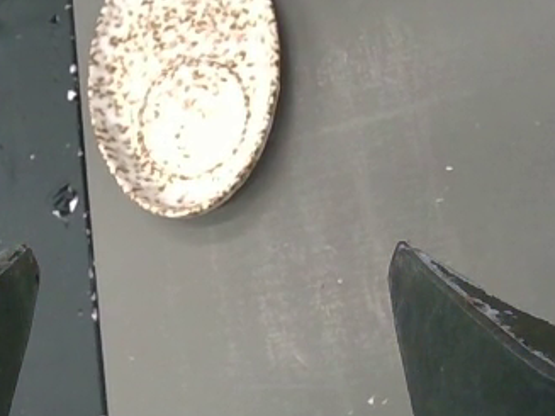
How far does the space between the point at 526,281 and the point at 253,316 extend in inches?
4.93

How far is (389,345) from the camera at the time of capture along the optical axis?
0.31 metres

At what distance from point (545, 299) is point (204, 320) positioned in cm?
15.7

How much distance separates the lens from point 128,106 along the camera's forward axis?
369 millimetres

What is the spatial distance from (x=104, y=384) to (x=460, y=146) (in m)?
0.21

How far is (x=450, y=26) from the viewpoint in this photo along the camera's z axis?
331 millimetres

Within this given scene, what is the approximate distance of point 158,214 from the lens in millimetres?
333

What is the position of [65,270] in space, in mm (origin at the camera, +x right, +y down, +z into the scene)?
(-117, 35, 361)

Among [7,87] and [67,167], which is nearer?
[67,167]

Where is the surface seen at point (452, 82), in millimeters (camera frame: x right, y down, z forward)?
(84, -61, 324)

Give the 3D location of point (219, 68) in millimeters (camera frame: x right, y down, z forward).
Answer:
(-32, -76, 357)

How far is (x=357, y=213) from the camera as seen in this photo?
0.32 meters

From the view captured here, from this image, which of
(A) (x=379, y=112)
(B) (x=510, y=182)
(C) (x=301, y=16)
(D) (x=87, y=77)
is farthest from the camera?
(D) (x=87, y=77)

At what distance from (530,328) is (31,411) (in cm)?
31.2

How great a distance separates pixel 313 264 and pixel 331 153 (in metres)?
0.06

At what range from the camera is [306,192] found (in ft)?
1.09

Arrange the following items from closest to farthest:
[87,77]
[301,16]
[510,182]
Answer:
[510,182] < [301,16] < [87,77]

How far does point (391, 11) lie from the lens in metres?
0.34

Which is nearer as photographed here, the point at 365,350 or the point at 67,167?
the point at 365,350

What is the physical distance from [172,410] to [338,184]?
0.14 meters

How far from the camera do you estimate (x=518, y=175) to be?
12.07 inches

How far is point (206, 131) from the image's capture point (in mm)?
351

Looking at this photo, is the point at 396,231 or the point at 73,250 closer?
the point at 396,231
